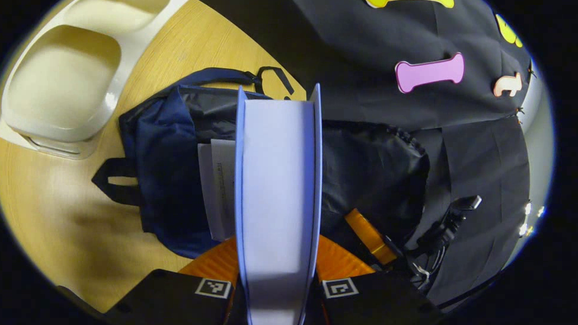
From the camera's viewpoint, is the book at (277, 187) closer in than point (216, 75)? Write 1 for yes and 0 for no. 1
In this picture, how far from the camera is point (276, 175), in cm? It's roughly 9.5 centimeters from the lens.
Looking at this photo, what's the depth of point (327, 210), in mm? Depth: 263 millimeters.
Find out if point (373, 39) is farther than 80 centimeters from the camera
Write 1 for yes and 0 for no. 0
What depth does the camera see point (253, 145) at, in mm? 95 millimeters, roughly.
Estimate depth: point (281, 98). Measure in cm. It's 49.6 centimeters away.
